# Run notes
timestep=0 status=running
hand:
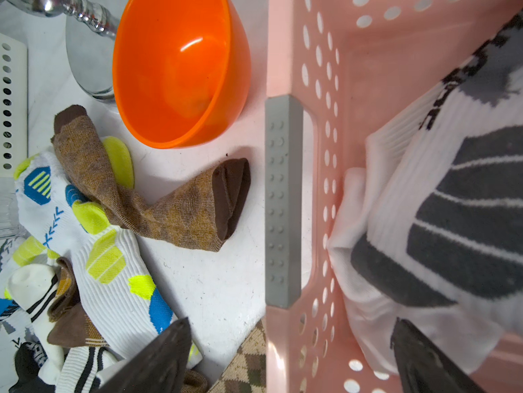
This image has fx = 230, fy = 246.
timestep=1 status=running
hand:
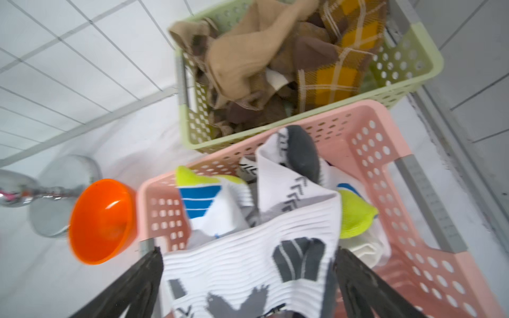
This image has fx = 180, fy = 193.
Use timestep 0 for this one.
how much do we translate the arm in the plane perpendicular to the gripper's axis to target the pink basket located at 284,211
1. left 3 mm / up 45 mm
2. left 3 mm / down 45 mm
1
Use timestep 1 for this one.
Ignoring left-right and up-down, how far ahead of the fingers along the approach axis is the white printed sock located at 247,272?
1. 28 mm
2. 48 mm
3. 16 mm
2
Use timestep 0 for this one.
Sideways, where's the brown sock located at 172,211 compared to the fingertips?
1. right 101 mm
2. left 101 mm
2
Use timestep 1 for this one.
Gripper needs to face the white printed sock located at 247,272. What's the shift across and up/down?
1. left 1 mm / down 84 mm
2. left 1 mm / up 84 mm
1
